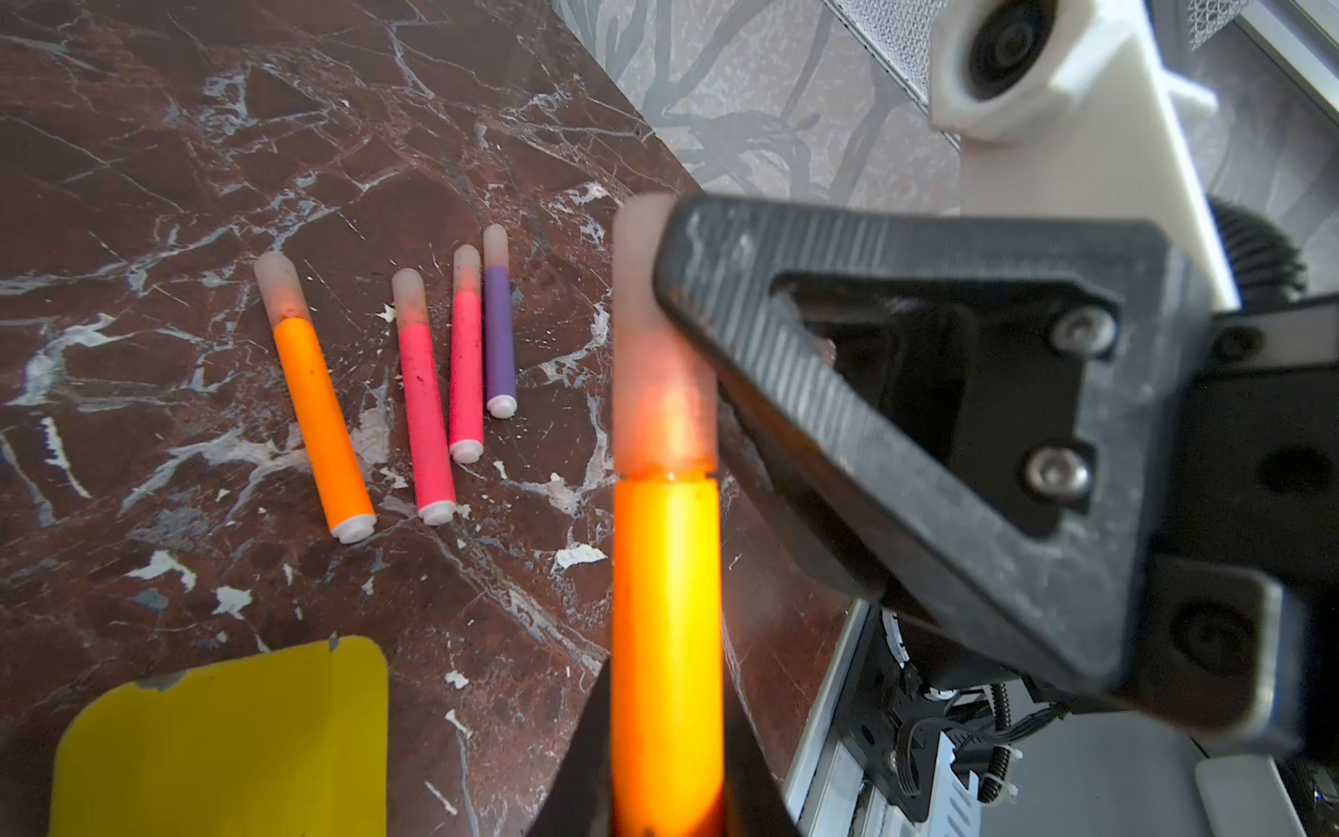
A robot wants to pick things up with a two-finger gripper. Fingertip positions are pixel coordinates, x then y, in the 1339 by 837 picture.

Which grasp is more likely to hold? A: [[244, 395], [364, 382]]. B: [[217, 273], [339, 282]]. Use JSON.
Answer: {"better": "A", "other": "off_balance"}

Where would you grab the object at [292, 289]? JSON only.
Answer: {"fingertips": [[256, 402], [358, 388]]}

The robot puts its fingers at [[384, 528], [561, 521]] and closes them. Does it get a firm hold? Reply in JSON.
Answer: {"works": false, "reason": "off_balance"}

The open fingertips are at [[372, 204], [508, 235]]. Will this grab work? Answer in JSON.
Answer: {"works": false, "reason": "slips"}

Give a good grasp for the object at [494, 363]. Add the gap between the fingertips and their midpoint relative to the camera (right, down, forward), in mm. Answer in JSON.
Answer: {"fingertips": [[368, 332], [527, 362]], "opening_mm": 81, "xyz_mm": [-117, -35, 260]}

